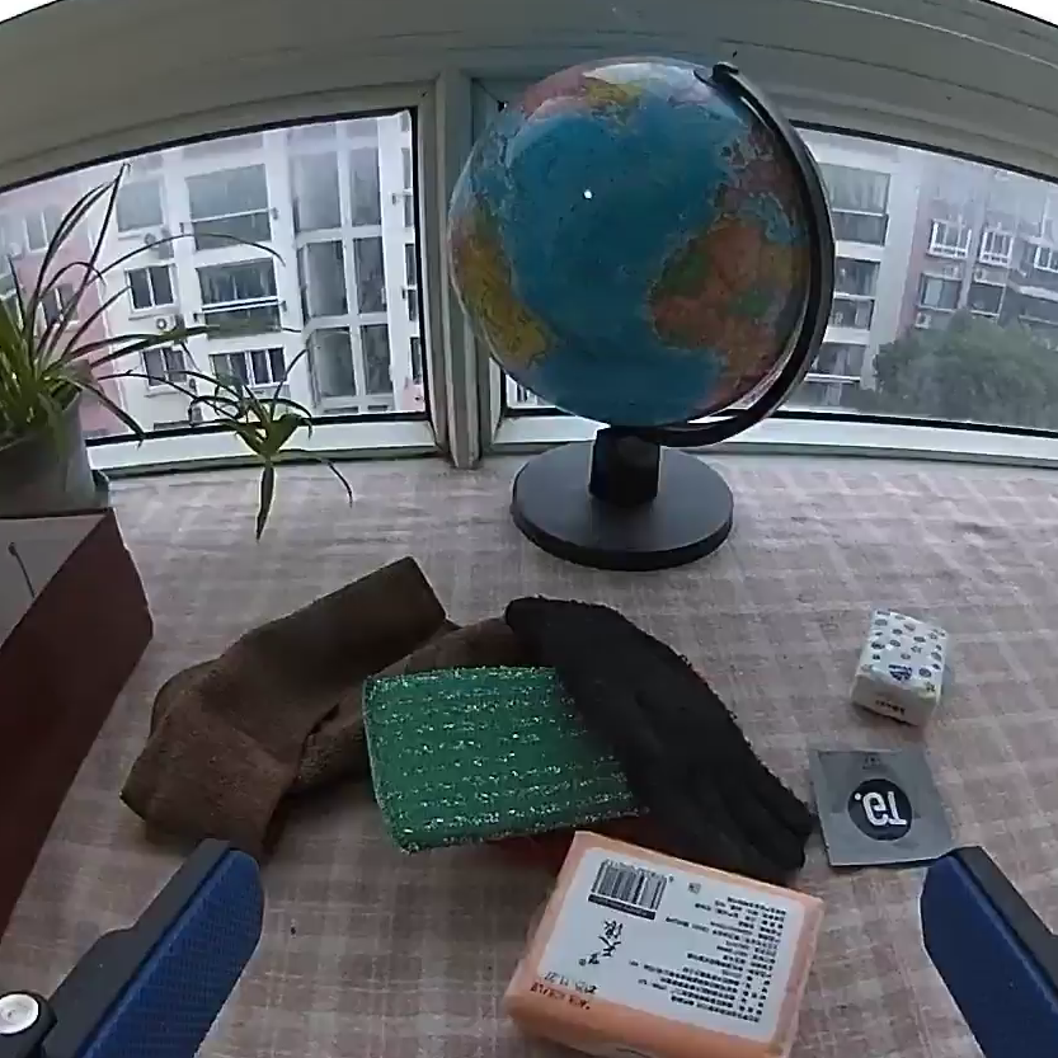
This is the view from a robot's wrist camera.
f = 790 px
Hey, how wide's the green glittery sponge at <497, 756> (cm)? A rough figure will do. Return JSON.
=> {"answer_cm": 10}
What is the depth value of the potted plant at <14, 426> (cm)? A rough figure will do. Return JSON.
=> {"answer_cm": 51}
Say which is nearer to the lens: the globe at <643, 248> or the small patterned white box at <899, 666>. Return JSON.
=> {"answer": "globe"}
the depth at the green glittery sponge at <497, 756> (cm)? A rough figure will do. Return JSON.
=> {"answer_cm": 33}
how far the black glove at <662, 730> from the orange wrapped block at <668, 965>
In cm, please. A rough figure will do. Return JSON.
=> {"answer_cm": 12}
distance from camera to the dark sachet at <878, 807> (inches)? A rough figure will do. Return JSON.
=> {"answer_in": 15}
